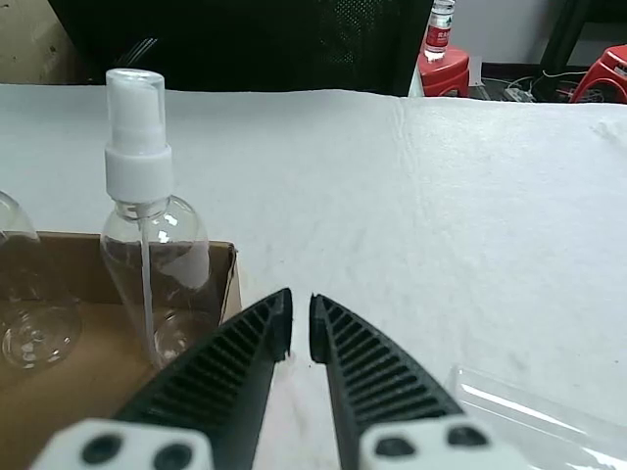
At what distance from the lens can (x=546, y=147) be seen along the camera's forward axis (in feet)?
1.330

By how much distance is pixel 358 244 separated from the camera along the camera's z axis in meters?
0.301

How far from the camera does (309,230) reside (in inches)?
12.15

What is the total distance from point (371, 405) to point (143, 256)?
0.119 meters

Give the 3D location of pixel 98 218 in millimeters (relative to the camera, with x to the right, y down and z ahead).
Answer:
(-158, -12, 314)

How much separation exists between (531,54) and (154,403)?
2.027 metres

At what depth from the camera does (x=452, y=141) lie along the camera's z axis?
405mm

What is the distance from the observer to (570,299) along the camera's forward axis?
277mm

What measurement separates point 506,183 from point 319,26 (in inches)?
12.35

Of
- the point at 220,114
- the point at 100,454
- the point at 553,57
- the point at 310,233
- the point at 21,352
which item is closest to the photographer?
the point at 100,454

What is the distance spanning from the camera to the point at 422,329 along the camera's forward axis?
10.05 inches

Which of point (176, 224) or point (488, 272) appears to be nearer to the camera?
point (176, 224)

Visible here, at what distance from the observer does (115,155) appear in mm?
148

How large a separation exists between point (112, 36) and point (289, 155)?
1.025ft

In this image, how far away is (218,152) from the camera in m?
0.373

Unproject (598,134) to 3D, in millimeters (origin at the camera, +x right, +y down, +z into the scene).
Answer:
(267, -97, 428)

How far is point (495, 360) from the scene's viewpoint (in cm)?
24.3

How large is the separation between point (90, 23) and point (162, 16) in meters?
0.083

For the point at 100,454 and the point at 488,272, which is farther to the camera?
the point at 488,272

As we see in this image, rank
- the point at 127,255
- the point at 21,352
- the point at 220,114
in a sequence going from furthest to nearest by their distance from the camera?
the point at 220,114
the point at 21,352
the point at 127,255

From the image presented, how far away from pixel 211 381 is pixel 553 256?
279 millimetres

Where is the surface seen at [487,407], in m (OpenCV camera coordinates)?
(0.084, 0.087, 0.224)

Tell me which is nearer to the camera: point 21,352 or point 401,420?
point 401,420
